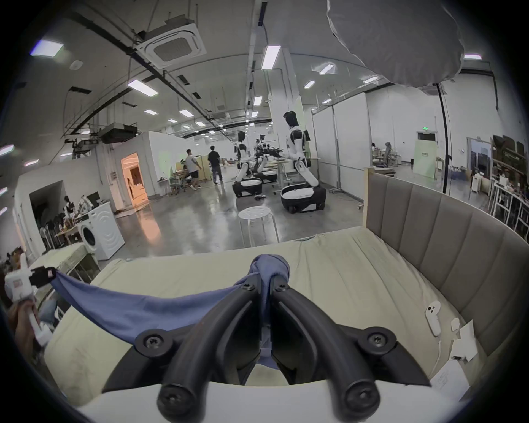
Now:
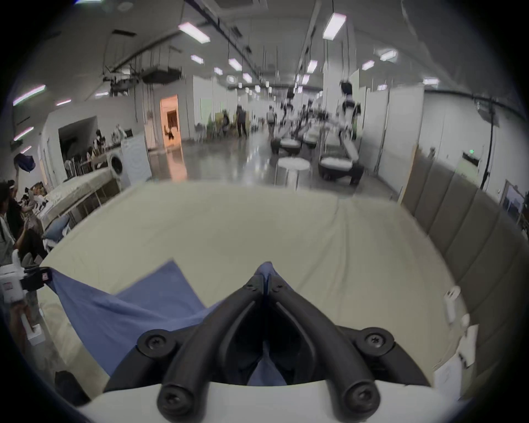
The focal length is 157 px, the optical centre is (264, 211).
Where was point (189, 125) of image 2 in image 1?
[153, 181]
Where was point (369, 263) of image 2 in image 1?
[336, 313]
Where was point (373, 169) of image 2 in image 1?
[335, 185]
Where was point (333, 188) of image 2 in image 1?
[301, 219]
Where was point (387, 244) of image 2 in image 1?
[354, 284]
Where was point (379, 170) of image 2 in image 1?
[341, 184]
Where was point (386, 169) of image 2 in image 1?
[347, 183]
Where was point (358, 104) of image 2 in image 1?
[305, 131]
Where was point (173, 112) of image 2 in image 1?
[136, 168]
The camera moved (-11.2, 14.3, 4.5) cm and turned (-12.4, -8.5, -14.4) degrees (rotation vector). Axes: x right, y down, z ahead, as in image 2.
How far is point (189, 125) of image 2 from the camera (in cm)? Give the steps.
In image 1: (153, 181)
Lens distortion: too large to triangulate
Depth ≈ 588.1 cm
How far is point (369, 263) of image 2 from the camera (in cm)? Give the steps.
In image 1: (336, 313)
Lens distortion: too large to triangulate
Depth ≈ 41.8 cm
